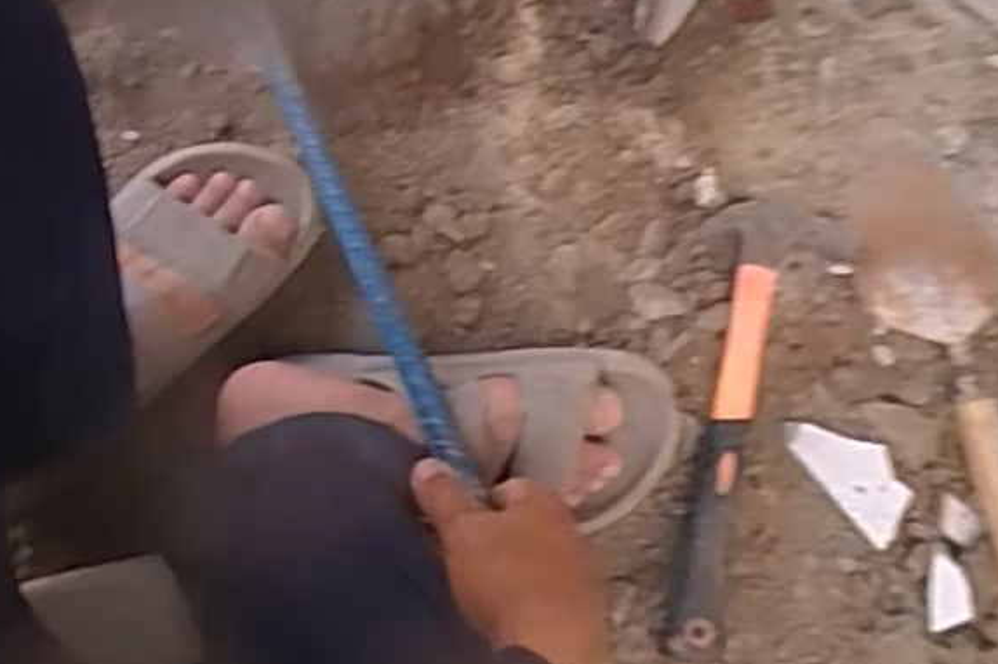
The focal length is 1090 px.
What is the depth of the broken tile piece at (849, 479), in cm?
70.3
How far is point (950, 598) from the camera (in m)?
0.674
